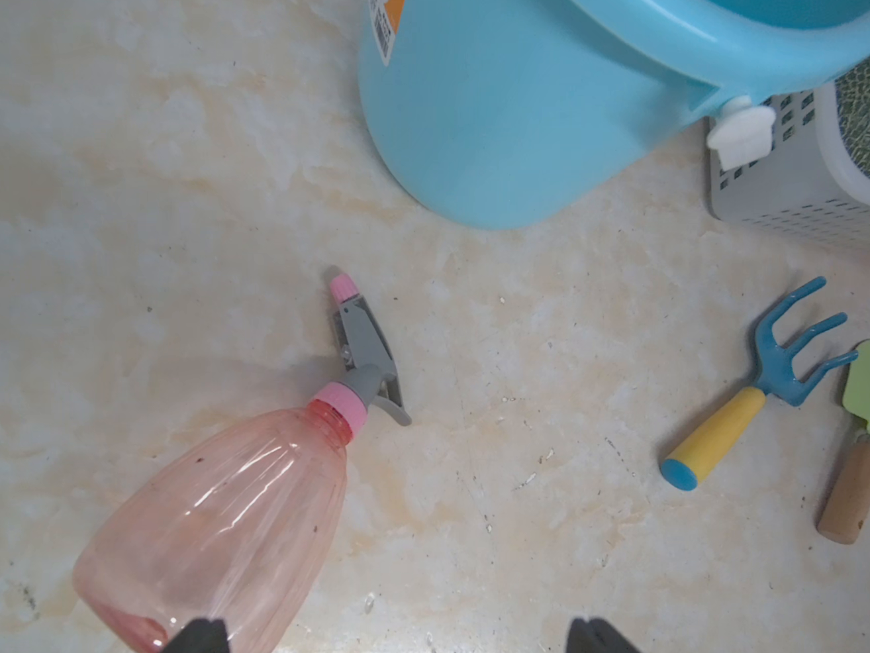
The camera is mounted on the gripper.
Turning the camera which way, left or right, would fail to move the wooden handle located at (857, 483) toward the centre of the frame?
left
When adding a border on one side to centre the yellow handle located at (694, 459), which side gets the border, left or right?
right
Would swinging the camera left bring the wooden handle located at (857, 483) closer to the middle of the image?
no
